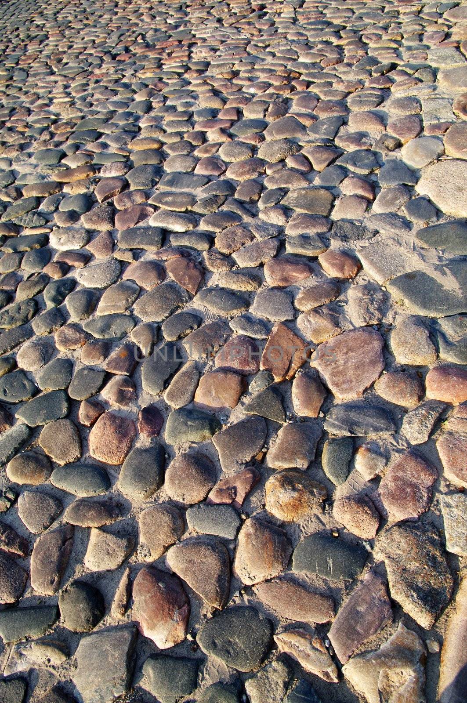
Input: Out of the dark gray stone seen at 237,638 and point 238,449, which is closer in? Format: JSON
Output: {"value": "dark gray stone seen at 237,638"}
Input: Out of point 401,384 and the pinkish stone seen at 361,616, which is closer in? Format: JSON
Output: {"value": "pinkish stone seen at 361,616"}
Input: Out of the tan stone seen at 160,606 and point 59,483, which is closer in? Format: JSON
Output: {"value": "tan stone seen at 160,606"}
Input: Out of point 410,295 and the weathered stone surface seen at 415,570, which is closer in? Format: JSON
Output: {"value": "weathered stone surface seen at 415,570"}
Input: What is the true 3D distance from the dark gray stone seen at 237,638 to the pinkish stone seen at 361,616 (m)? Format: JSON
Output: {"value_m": 0.23}
